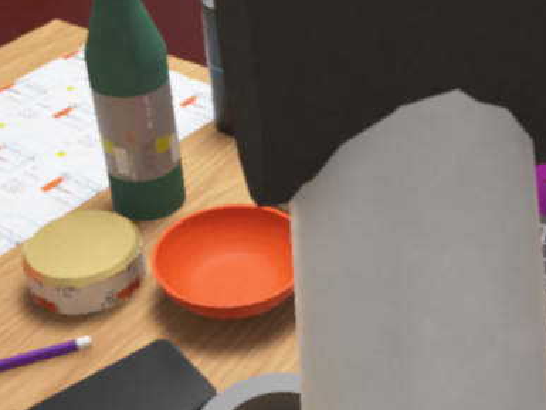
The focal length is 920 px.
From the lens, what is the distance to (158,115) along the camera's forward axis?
27.68 inches

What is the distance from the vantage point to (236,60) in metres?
0.261

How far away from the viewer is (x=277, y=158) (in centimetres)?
23.6

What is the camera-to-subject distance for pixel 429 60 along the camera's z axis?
0.228 m

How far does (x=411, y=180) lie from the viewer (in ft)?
0.752

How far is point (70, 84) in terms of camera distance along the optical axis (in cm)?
93.9

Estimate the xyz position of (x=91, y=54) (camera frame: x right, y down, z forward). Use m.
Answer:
(-0.130, -0.108, 0.676)

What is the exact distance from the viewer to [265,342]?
637 mm

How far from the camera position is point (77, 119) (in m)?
0.884

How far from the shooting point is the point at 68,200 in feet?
2.564
